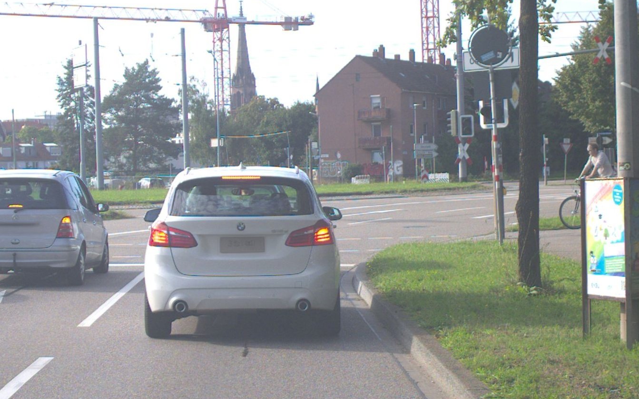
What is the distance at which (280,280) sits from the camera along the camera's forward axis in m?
14.2

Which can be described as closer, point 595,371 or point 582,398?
point 582,398

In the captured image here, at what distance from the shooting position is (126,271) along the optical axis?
24.2 meters

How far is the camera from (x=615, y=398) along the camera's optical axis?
960cm

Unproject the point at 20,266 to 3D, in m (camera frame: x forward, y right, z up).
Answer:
(21.27, -3.92, -0.88)

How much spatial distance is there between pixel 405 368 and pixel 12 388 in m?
3.05

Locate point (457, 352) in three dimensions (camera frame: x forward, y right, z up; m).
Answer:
(12.36, 1.04, -1.15)

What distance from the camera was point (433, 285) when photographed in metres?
18.7

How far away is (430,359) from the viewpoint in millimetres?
12848

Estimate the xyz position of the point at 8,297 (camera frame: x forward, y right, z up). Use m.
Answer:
(19.70, -3.78, -1.18)

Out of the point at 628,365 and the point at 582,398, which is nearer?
the point at 582,398

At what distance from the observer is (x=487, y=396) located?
10.1m

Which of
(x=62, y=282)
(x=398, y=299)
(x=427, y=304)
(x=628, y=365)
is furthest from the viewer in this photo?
(x=62, y=282)

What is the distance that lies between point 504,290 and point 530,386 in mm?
6494

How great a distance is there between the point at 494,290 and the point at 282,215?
3414mm

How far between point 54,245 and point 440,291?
595 cm

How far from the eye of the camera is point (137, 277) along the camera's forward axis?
2312 centimetres

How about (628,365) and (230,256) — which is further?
(230,256)

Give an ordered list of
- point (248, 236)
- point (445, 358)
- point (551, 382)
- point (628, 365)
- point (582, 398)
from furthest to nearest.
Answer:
point (248, 236) > point (445, 358) > point (628, 365) > point (551, 382) > point (582, 398)

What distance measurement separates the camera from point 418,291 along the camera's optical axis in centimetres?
1792

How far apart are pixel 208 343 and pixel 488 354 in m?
3.31

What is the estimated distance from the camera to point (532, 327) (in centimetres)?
1373

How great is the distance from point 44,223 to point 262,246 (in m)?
7.71
